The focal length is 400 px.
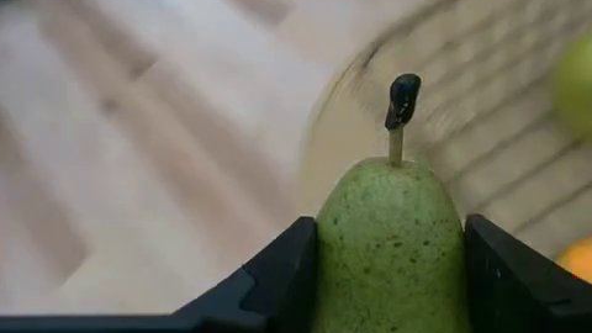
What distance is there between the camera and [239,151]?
37.5cm

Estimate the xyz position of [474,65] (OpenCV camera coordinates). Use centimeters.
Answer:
(15.2, -8.6, 32.6)

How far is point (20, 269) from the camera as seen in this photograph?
0.41 m

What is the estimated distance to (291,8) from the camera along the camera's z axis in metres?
0.41

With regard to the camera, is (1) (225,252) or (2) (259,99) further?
(2) (259,99)

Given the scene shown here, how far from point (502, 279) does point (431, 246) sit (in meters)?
0.02

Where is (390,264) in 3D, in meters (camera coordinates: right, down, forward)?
(0.021, 0.022, 0.088)

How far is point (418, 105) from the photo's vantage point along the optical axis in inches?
13.02

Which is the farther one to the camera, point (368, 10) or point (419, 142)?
point (368, 10)

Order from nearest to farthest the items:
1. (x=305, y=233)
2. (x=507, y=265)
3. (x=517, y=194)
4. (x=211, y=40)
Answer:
(x=507, y=265) < (x=305, y=233) < (x=517, y=194) < (x=211, y=40)

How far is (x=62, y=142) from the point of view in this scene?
45.2 cm

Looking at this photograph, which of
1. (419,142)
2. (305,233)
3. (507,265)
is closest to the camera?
(507,265)

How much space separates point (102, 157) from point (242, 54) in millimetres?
174

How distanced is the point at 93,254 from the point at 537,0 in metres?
0.46

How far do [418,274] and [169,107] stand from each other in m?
0.38

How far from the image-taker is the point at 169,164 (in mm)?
396

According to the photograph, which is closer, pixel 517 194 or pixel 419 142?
pixel 517 194

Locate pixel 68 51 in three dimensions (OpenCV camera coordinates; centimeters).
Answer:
(-26.6, -13.6, 50.2)

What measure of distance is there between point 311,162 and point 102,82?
268 mm

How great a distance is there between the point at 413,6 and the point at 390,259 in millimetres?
339

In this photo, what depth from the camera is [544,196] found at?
0.27 meters

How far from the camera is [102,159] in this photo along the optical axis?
42.5 cm

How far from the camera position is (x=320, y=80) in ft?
1.22
